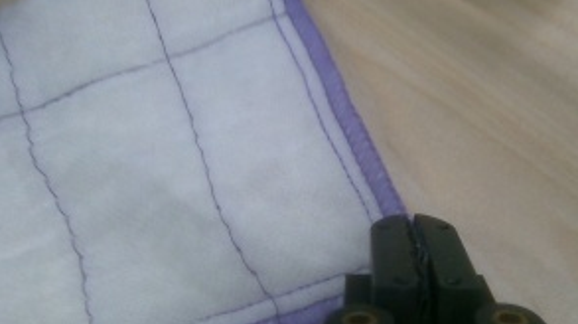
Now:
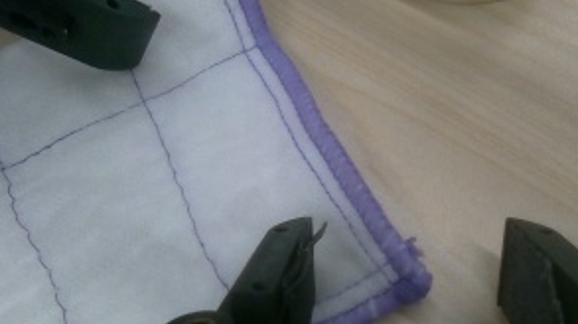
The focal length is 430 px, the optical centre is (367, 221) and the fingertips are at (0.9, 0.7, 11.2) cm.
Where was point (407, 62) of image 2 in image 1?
[434, 43]
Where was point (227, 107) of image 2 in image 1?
[254, 76]
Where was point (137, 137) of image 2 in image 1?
[159, 95]
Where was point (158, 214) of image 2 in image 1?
[177, 174]
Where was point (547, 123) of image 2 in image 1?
[565, 116]
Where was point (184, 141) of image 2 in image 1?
[208, 105]
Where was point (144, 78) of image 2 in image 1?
[170, 34]
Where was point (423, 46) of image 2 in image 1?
[450, 29]
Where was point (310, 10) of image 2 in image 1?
out of view
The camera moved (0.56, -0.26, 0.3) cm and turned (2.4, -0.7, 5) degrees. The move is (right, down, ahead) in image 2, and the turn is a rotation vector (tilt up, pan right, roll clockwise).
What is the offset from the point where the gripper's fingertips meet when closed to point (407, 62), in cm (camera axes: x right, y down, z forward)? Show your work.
Match in image 1: (434, 43)
Lens distortion: small
With the camera's turn undone = (434, 43) rotated by (-2.4, 0.7, -5) degrees = (423, 58)
Parallax in x = 423 - 407 = 16 px
Pixels from centre = 423 - 367 = 56 px
Depth = (focal length * move right - pixels from centre * move ahead) / parallax = (430 * 0.56 - 56 * 0.3) / 16 = (240.8 - 16.8) / 16 = 224 / 16 = 14.0 cm
Right of the camera = (x - centre x) * depth / focal length = (407 - 367) * 14.0 / 430 = 1.3 cm
Down from the camera = (y - centre y) * depth / focal length = (62 - 221) * 14.0 / 430 = -5.2 cm
From the fingertips = (right, down, depth) - fingertips = (1.3, -5.2, 14.0) - (0.9, 0.7, 11.2) = (0.4, -5.9, 2.8) cm
Between the fingers? no
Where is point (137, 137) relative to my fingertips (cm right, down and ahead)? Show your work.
Match in image 1: (159, 95)
Lens distortion: small
With the camera's turn undone = (159, 95) rotated by (-2.4, 0.7, -5) degrees = (158, 133)
Parallax in x = 158 - 137 = 21 px
Pixels from centre = 158 - 367 = -209 px
Depth = (focal length * move right - pixels from centre * move ahead) / parallax = (430 * 0.56 - (-209) * 0.3) / 21 = (240.8 - (-62.7)) / 21 = 303.5 / 21 = 14.5 cm
Right of the camera = (x - centre x) * depth / focal length = (137 - 367) * 14.5 / 430 = -7.8 cm
Down from the camera = (y - centre y) * depth / focal length = (137 - 221) * 14.5 / 430 = -2.8 cm
From the fingertips = (right, down, depth) - fingertips = (-7.8, -2.8, 14.5) - (0.9, 0.7, 11.2) = (-8.7, -3.5, 3.3) cm
Between the fingers? no
